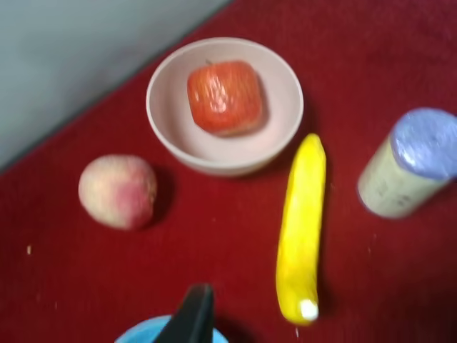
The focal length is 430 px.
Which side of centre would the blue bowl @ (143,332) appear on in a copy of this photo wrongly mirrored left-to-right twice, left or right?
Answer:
Left
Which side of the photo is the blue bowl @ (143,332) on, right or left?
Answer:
Left
